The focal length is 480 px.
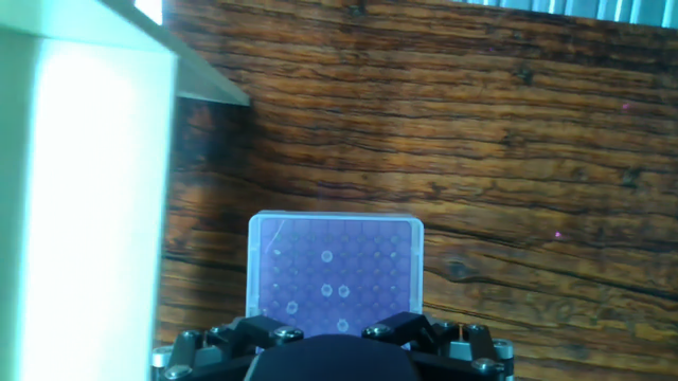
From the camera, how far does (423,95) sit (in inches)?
22.87

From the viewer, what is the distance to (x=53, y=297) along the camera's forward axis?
0.32m

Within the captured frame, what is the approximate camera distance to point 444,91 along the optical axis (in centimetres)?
58.2

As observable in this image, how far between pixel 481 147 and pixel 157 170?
40.0 cm

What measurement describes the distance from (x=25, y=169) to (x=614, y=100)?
0.61 m

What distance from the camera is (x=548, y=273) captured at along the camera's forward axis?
593 mm

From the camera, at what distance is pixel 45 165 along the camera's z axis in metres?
0.31

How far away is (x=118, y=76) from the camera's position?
12.27 inches

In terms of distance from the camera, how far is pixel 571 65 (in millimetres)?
585

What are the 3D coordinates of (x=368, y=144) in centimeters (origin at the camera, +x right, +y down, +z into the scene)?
(3.1, -5.1, 58.1)

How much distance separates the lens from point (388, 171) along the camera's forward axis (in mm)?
583

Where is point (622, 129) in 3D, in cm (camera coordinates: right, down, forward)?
(34.3, -6.9, 58.9)

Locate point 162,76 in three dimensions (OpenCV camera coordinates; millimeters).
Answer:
(-117, -71, 313)

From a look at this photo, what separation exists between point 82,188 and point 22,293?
0.08 m

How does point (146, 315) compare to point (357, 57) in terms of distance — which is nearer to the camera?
point (146, 315)

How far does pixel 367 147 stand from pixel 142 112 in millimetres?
312

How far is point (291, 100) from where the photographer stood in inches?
22.73

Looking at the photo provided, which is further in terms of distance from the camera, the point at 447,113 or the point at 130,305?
the point at 447,113

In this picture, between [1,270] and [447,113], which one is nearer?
[1,270]

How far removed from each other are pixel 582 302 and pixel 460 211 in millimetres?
189

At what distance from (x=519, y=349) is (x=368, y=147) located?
313mm
